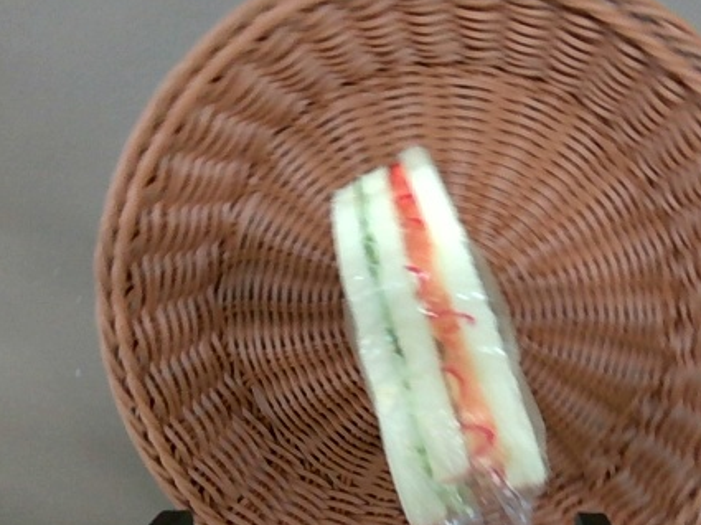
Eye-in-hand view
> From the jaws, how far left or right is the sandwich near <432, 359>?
0.4 inches right.
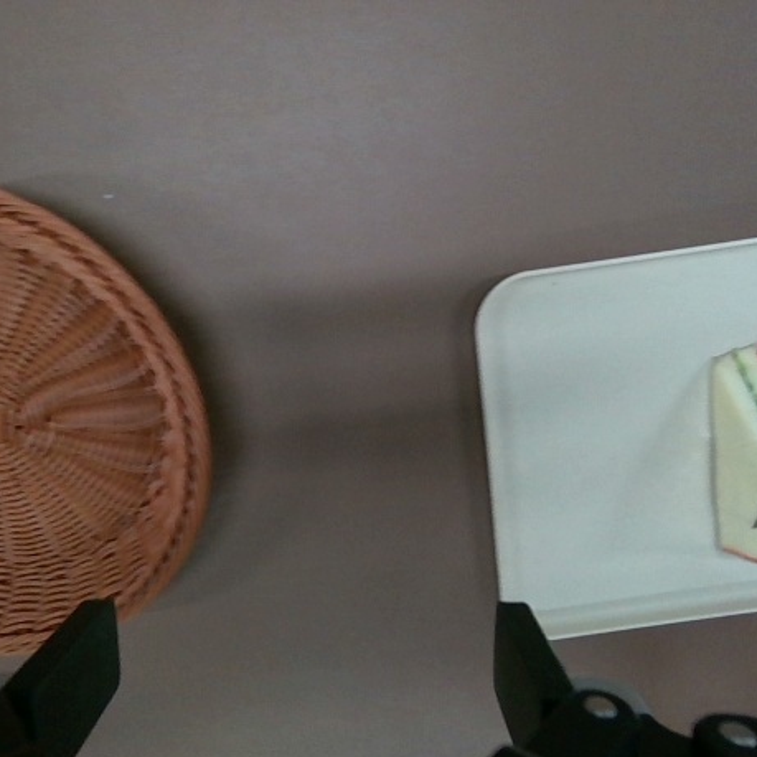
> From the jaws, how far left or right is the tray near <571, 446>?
6.1 inches right.
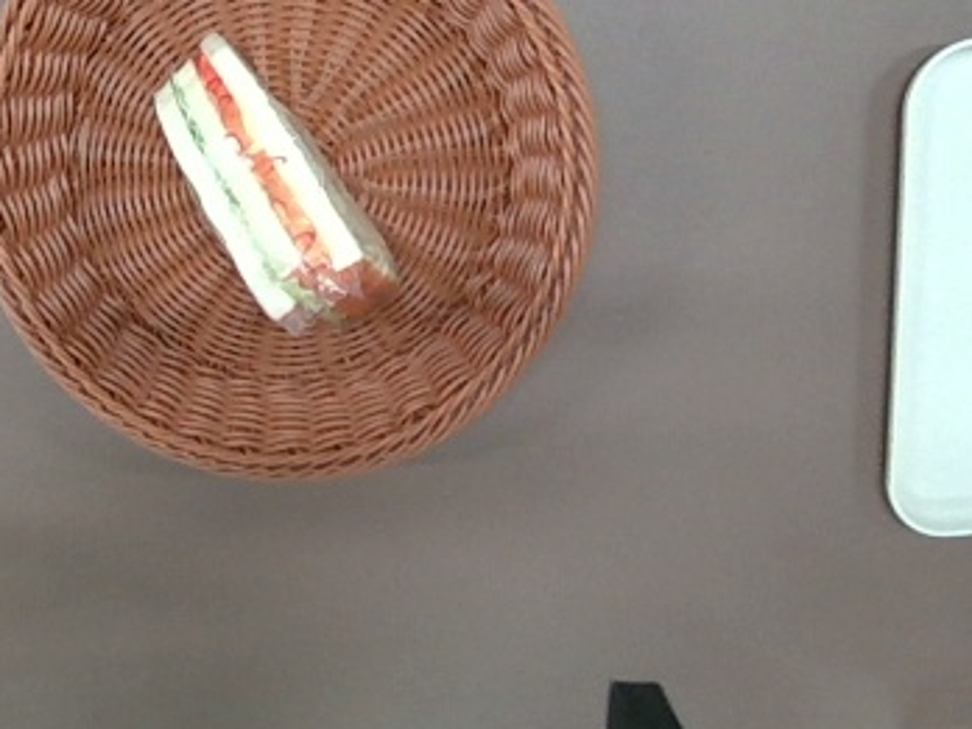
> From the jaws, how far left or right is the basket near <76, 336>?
5.3 inches left.
